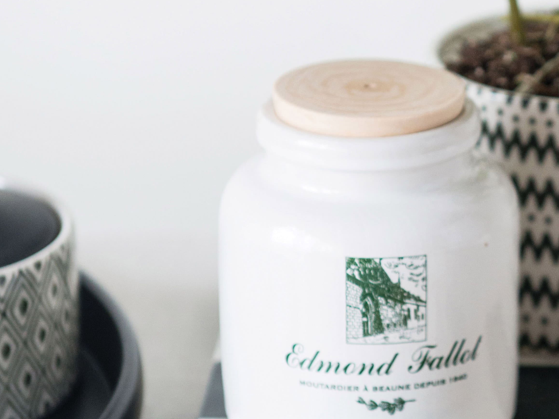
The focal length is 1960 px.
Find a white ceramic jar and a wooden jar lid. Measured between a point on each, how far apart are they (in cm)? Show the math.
White ceramic jar: pixel (368, 274), depth ≈ 48.4 cm
Wooden jar lid: pixel (367, 97), depth ≈ 48.9 cm
Gap across the image ≈ 4.5 cm
Depth gap = 48.9 - 48.4 = 0.5 cm
Distance = sqrt(gap across the image^2 + depth gap^2) = sqrt(4.5^2 + 0.5^2) = 4.5 cm
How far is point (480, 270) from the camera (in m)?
0.496
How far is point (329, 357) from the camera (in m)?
0.494
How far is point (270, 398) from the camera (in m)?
0.508
